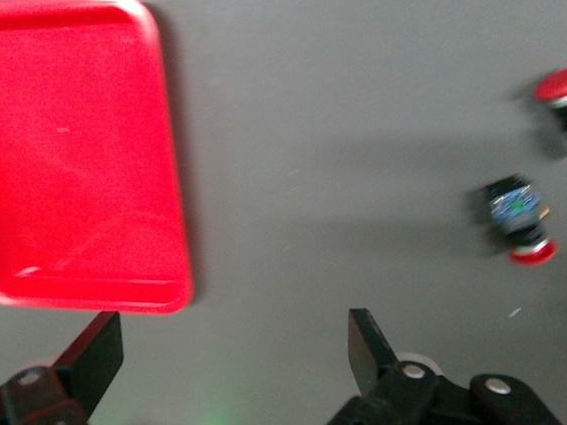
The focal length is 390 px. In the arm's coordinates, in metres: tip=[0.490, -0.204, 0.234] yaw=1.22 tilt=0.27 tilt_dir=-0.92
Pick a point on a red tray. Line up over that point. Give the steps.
Red tray: at (57, 144)
Spot straight below the gripper: (285, 175)
Gap right in the image ≈ -0.243 m
Gap up in the image ≈ 0.030 m
Image right, in the arm's axes = (cos(yaw), sin(yaw)) = (cos(1.22), sin(1.22)) = (0.344, 0.939)
Image up, in the arm's axes = (-sin(yaw), cos(yaw)) = (-0.939, 0.344)
Move = gap right × image right + gap up × image up = -0.243 × (0.344, 0.939) + 0.030 × (-0.939, 0.344) = (-0.112, -0.218) m
Target = tip + move = (0.490, -0.204) + (-0.112, -0.218) = (0.378, -0.422) m
Distance to move = √((-0.112)² + (-0.218)²) = 0.245 m
Lined up before the move (within 0.02 m)? 0.245 ≥ 0.02, so no
